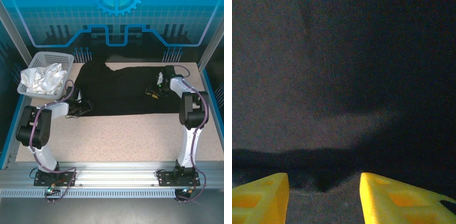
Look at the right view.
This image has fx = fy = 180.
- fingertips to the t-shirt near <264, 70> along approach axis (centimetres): 7.0
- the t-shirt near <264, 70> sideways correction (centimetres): left 4.5
